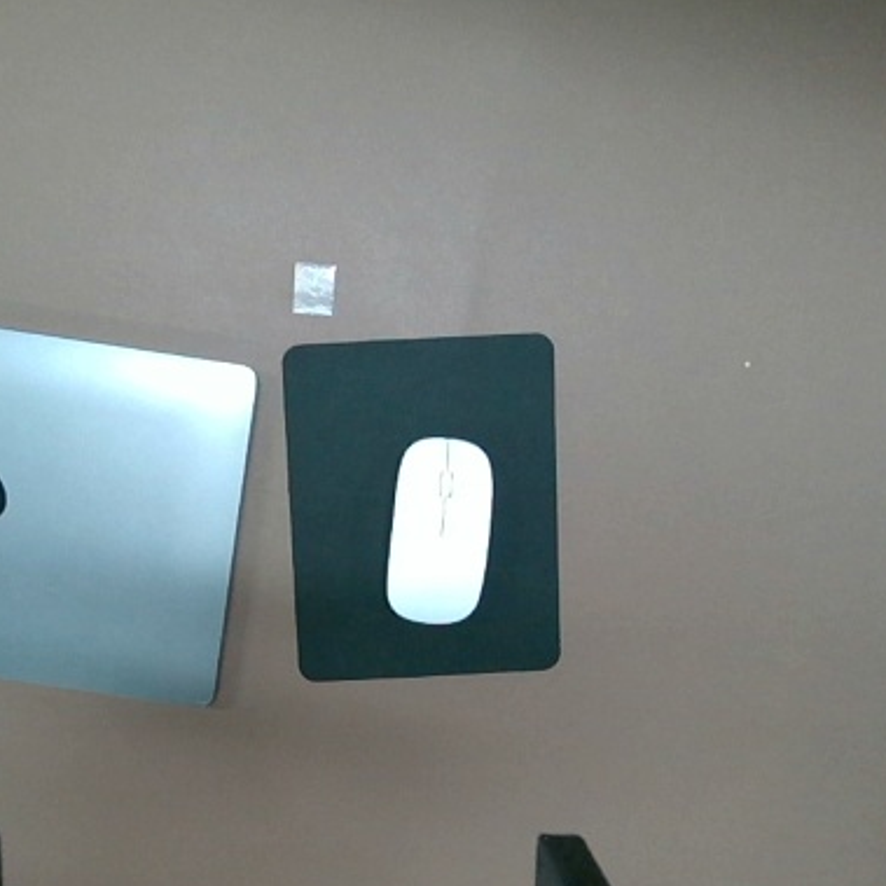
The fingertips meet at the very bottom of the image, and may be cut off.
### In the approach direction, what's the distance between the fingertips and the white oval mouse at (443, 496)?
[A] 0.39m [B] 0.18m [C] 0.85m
[A]

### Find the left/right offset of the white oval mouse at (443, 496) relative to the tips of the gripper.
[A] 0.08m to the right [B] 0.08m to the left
[A]

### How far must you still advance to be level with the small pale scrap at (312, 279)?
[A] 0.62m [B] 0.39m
[B]

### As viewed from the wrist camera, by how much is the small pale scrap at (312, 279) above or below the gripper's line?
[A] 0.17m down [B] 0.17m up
[B]

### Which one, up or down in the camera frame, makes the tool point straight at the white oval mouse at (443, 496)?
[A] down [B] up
[B]

